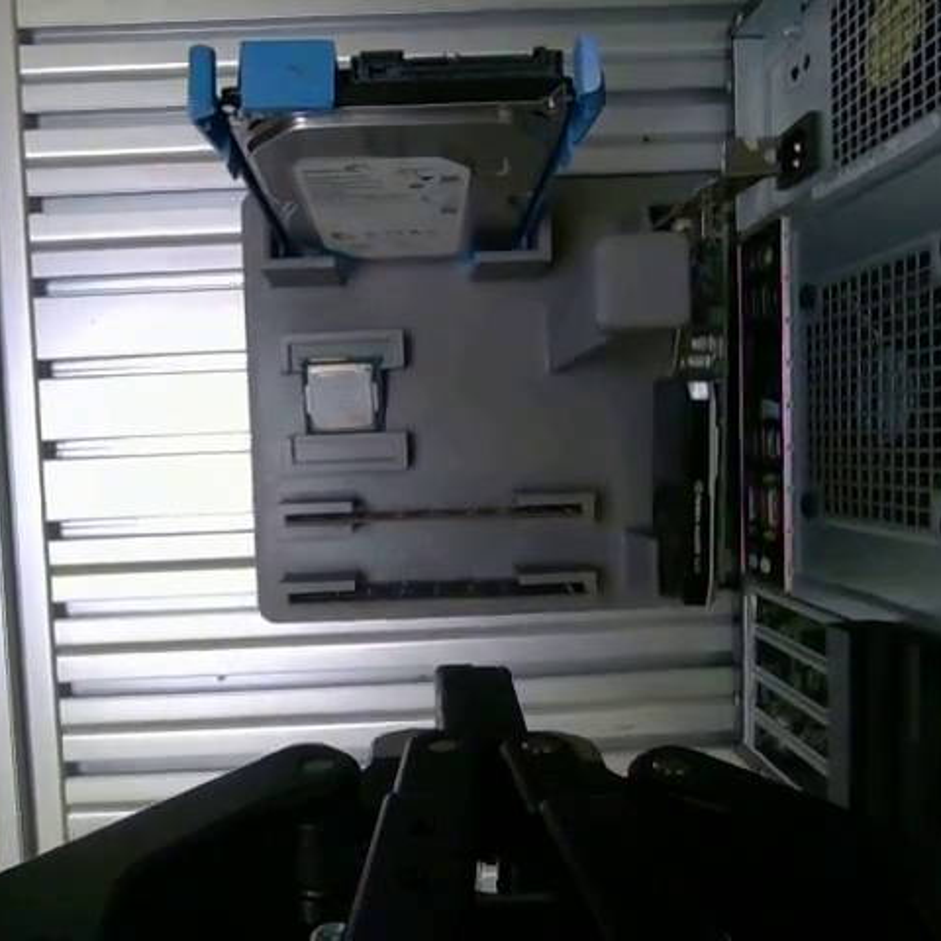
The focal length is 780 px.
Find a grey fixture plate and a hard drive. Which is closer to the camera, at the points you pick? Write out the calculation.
Grey fixture plate: at (457, 422), depth ≈ 36.8 cm
Hard drive: at (389, 177), depth ≈ 26.2 cm
Depths: 26.2 < 36.8
Answer: hard drive
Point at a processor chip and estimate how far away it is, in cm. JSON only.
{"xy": [340, 396], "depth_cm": 35.9}
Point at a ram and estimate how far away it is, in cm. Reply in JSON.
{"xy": [685, 491], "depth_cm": 30.4}
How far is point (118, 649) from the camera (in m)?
0.378
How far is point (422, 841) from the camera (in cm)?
8.6
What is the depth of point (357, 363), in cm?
35.6
